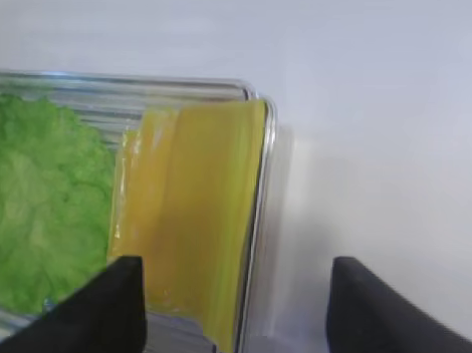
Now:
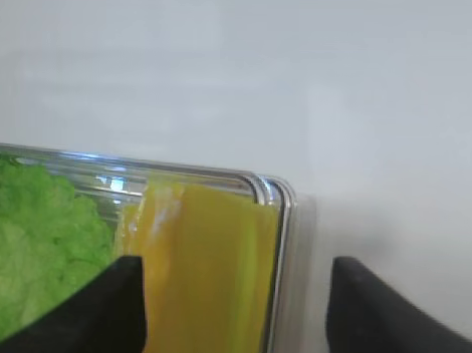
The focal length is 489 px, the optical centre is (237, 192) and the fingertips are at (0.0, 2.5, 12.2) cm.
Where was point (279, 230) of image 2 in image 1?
[262, 146]
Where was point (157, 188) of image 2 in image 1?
[154, 113]
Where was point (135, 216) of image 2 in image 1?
[134, 141]
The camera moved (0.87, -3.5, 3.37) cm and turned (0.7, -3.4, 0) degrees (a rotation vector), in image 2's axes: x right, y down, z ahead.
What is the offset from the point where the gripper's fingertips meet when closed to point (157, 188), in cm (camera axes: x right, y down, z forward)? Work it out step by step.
Match in image 1: (154, 113)
Lens distortion: small
Without the rotation = (154, 113) rotated by (-0.7, 3.4, 0) degrees = (184, 120)
Shift in y = 120 - 188 = -68 px
Pixels from centre = 120 - 192 = -72 px
Depth = (focal length * move down - pixels from centre * move ahead) / shift = (489 * (-3.5) - (-72) * 3.37) / (-68) = (-1711.5 - (-242.64)) / (-68) = -1468.86 / (-68) = 21.6 cm
Right of the camera = (x - centre x) * depth / focal length = (157 - 237) * 21.6 / 489 = -3.5 cm
Down from the camera = (y - centre y) * depth / focal length = (188 - 192) * 21.6 / 489 = -0.2 cm
From the fingertips = (right, down, depth) - fingertips = (-3.5, -0.2, 21.6) - (0.0, 2.5, 12.2) = (-3.5, -2.7, 9.4) cm
Is that point where the fingertips would close? no
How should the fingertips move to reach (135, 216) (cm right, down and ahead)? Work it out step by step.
Match in image 1: (134, 141)
Lens distortion: small
Without the rotation = (134, 141) rotated by (-0.7, 3.4, 0) degrees = (164, 148)
Shift in y = 148 - 216 = -68 px
Pixels from centre = 148 - 192 = -44 px
Depth = (focal length * move down - pixels from centre * move ahead) / shift = (489 * (-3.5) - (-44) * 3.37) / (-68) = (-1711.5 - (-148.28)) / (-68) = -1563.22 / (-68) = 23.0 cm
Right of the camera = (x - centre x) * depth / focal length = (135 - 237) * 23.0 / 489 = -4.8 cm
Down from the camera = (y - centre y) * depth / focal length = (216 - 192) * 23.0 / 489 = 1.1 cm
From the fingertips = (right, down, depth) - fingertips = (-4.8, 1.1, 23.0) - (0.0, 2.5, 12.2) = (-4.8, -1.4, 10.8) cm
Is that point where the fingertips would close? no
